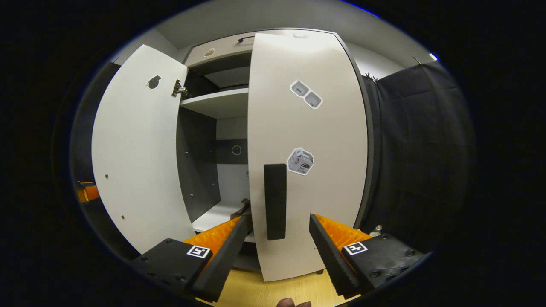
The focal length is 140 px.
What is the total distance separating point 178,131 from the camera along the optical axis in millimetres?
335

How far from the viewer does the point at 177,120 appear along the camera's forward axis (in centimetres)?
31.9

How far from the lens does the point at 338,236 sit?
3.30 inches

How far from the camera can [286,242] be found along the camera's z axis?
280 millimetres

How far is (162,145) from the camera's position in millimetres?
261

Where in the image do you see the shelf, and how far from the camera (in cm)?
(217, 215), 45.7 cm

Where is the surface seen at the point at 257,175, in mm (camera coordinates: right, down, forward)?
(-31, 40, 260)

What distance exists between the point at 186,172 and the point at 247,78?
48.6 cm

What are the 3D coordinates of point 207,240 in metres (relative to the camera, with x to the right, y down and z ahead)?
(-0.054, 0.078, 0.083)

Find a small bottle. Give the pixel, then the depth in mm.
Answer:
[376,230], 424 mm

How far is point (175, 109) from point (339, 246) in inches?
18.01

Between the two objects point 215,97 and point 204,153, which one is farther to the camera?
point 204,153

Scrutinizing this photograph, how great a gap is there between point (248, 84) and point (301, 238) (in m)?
0.71

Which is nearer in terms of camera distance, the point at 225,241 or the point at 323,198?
the point at 225,241

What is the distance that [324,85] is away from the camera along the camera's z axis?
0.815ft

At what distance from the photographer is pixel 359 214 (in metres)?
0.27

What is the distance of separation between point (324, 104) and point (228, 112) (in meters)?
0.37

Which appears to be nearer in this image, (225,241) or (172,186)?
(225,241)

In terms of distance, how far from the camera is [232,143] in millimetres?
605
